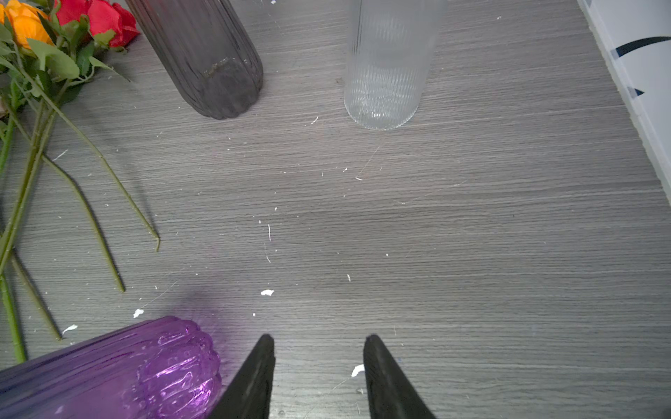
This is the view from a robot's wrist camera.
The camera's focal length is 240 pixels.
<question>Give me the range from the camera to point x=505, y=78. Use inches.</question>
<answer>10.4 in</answer>
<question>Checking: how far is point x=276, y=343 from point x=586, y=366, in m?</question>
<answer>0.252 m</answer>
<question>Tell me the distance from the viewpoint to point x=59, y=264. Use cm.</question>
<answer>26.8 cm</answer>
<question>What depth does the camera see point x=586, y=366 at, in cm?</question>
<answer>18.3 cm</answer>
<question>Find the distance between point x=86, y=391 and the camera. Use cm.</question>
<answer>14.3 cm</answer>
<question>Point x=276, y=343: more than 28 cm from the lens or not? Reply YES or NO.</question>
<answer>NO</answer>
